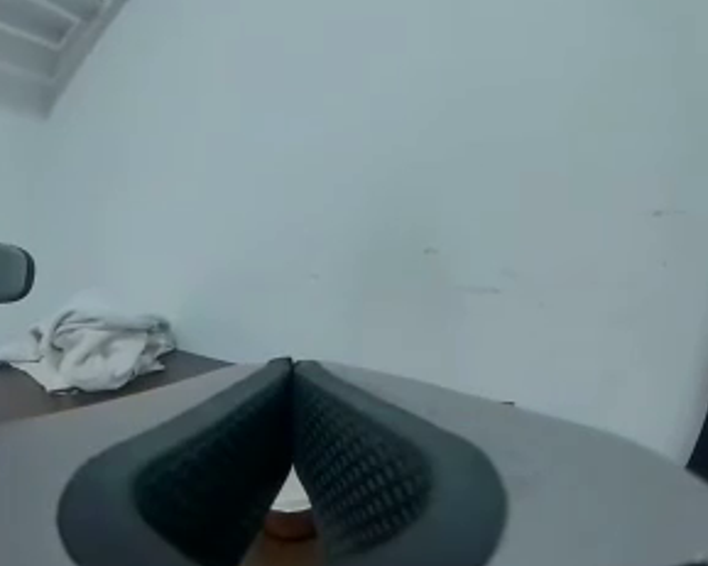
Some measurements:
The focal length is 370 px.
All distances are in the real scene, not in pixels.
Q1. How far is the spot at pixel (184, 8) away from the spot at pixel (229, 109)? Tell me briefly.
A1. 52 cm

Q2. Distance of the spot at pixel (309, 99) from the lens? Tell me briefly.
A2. Depth: 91 cm.

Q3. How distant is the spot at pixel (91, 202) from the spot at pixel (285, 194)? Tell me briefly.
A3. Close to 89 cm.

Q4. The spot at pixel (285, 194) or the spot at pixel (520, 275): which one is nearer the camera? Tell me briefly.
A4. The spot at pixel (520, 275), I think.

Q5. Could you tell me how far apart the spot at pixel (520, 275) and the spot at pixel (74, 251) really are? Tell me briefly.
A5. It comes to 157 cm.

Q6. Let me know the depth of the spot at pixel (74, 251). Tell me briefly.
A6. 128 cm, roughly.

